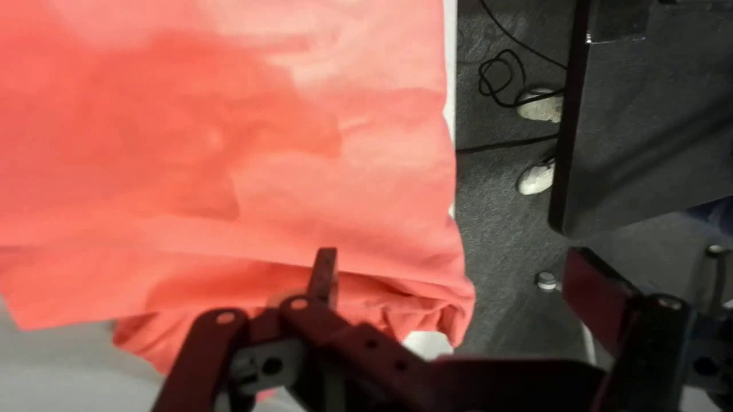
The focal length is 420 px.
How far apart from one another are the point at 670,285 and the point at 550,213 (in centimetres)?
186.3

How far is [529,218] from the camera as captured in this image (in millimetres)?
1298

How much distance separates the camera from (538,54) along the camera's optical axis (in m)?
1.08

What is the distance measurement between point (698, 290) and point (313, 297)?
84.31 inches

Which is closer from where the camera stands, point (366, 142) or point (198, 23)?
point (198, 23)

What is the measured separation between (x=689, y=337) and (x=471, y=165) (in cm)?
106.6

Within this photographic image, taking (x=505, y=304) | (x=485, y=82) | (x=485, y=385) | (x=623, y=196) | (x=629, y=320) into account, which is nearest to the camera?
(x=485, y=385)

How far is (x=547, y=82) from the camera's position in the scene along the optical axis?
3.690 ft

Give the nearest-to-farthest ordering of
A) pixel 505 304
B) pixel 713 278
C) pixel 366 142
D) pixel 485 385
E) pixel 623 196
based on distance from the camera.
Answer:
pixel 485 385
pixel 366 142
pixel 623 196
pixel 505 304
pixel 713 278

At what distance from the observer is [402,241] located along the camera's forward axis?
0.28m

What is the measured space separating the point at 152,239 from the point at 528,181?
3.733 ft

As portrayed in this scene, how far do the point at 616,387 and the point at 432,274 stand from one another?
0.22 meters

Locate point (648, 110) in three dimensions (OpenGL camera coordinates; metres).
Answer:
(0.195, 0.068, -0.292)

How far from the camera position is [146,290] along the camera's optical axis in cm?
23.3

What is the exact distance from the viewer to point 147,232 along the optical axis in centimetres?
22.1

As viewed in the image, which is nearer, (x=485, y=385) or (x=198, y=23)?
(x=485, y=385)

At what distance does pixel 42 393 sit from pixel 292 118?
22.3 cm

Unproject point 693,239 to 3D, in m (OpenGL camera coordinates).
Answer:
(1.306, -0.128, -1.688)

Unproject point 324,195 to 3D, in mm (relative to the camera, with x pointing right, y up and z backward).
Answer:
(-26, 7, -257)

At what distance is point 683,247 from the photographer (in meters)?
1.68

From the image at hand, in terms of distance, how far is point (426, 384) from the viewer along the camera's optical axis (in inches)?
3.07

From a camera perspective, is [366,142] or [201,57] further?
[366,142]

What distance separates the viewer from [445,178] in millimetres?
292
